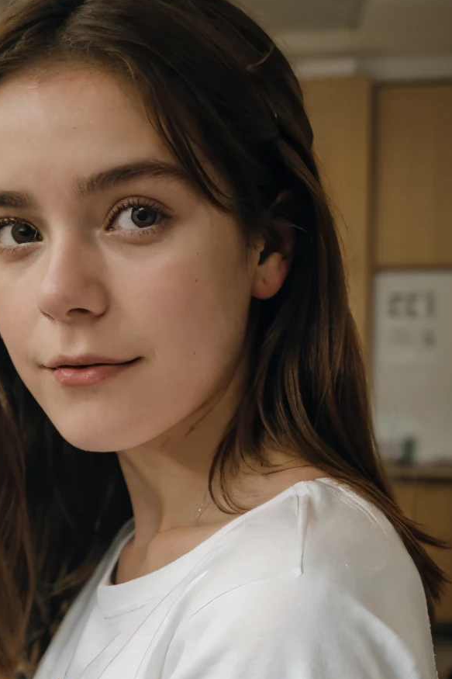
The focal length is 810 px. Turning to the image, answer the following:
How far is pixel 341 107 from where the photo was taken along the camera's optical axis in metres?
4.60

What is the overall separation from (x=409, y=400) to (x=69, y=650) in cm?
417

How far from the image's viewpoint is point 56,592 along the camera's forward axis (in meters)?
1.05

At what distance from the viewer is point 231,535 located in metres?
0.62

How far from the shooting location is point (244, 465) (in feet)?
2.44

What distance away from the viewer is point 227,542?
0.62 metres

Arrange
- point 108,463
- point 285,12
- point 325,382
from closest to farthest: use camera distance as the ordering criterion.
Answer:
point 325,382 → point 108,463 → point 285,12

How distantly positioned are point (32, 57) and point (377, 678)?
0.56m

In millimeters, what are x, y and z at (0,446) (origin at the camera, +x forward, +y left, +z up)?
(995, 283, -134)

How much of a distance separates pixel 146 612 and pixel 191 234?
1.09 ft

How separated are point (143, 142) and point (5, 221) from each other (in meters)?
0.16

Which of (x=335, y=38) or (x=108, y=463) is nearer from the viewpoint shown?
(x=108, y=463)

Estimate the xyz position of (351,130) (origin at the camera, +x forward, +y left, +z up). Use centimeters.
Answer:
(458, -67, 111)

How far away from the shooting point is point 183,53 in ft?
2.26

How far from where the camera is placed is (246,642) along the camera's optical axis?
0.50 meters

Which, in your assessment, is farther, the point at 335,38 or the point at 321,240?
the point at 335,38

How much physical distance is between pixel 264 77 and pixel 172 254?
197 millimetres

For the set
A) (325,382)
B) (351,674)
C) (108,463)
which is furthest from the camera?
(108,463)

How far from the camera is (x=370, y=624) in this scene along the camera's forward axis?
1.70ft

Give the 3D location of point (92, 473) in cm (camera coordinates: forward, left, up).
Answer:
(111, 18, -19)

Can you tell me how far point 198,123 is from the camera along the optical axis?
0.68 meters

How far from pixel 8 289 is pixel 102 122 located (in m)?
0.18

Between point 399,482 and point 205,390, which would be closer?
point 205,390
